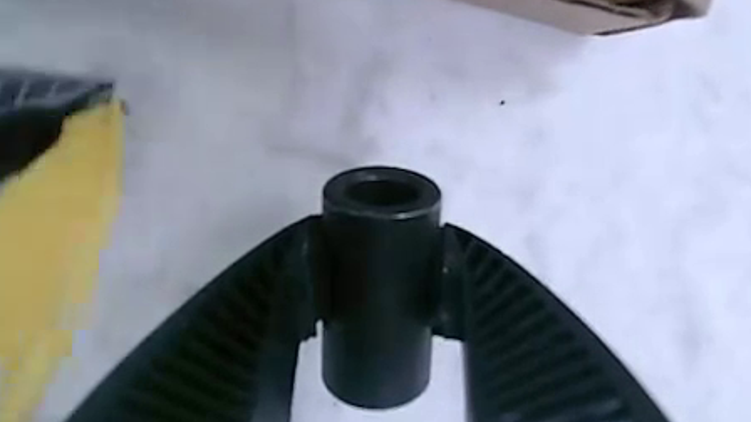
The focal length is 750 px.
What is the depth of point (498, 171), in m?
0.153
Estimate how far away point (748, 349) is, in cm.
15.7
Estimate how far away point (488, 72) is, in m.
0.153
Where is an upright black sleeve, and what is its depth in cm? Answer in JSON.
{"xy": [381, 302], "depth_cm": 12.4}
